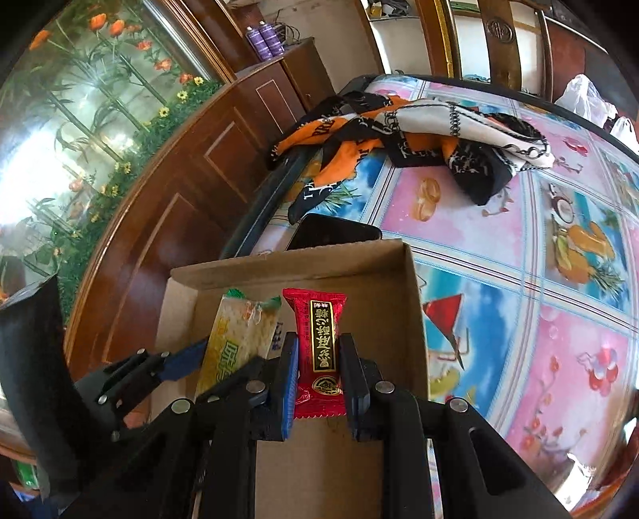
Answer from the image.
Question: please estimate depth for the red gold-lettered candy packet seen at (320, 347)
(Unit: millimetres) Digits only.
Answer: 111

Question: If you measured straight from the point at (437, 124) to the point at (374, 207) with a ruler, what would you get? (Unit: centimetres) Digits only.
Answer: 10.5

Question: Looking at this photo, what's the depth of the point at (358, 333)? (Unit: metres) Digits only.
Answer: 0.161

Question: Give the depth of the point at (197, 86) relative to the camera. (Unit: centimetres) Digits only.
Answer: 70.9

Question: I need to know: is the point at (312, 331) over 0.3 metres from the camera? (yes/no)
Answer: No

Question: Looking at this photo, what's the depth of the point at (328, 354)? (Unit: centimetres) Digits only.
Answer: 11.0

